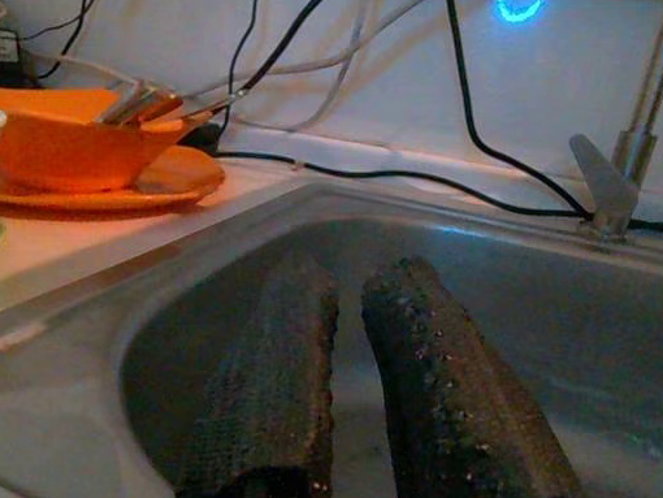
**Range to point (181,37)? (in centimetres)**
56.2

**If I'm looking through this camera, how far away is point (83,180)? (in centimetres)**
34.9

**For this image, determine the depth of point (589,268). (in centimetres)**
40.7

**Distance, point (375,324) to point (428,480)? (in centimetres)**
3.1

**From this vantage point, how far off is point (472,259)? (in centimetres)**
43.3

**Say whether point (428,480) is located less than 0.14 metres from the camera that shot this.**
yep

